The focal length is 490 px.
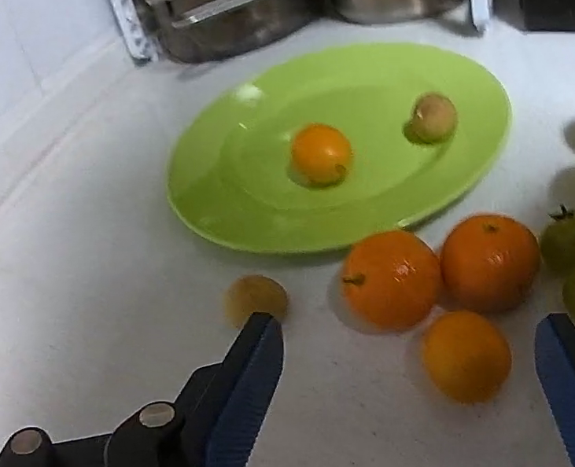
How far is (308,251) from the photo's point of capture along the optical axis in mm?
223

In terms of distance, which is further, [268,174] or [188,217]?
[268,174]

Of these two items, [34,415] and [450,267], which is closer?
[450,267]

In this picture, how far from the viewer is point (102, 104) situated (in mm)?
499

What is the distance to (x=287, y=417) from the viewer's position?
0.188m

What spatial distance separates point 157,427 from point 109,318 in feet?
0.644

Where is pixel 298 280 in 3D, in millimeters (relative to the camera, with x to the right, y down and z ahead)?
(5, 23, 238)

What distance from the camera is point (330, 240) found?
225 millimetres

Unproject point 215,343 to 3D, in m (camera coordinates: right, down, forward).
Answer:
(-0.035, 0.052, 0.226)

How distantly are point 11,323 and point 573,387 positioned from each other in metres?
0.319

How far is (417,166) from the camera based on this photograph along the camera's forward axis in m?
0.263

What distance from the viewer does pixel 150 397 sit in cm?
21.5

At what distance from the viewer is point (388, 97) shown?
0.329 m

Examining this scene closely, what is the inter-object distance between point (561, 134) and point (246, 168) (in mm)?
201

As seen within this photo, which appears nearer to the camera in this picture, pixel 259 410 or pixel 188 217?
pixel 259 410

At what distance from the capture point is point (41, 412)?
0.226 m

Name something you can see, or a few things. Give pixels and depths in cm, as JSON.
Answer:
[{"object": "brownish fruit", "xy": [434, 117], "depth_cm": 26.1}, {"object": "orange", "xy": [466, 357], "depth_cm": 15.4}, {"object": "counter", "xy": [21, 292], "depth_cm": 30.4}]

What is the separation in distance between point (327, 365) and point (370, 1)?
0.365 m
